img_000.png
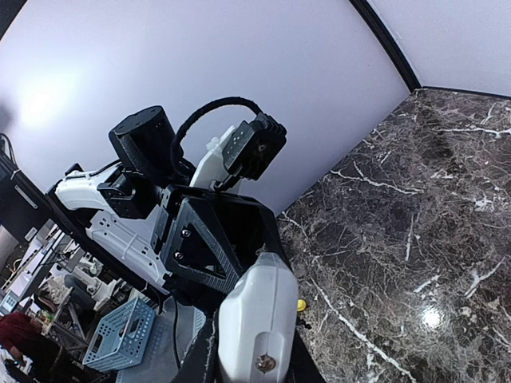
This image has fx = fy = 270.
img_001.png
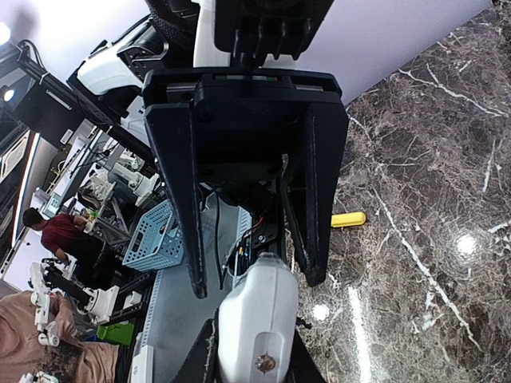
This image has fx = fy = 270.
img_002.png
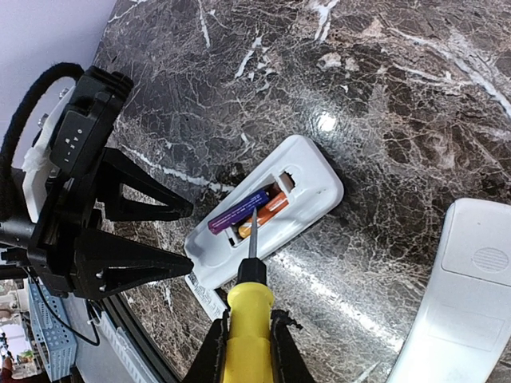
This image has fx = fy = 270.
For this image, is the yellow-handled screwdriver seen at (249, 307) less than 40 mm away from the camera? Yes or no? No.
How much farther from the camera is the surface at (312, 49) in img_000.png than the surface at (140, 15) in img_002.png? 285 mm.
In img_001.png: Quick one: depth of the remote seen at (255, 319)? Approximately 64 mm.
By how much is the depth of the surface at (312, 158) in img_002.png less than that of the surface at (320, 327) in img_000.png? 219 mm.
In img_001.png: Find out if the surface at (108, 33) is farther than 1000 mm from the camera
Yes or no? No.
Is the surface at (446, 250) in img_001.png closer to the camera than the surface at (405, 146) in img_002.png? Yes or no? No.
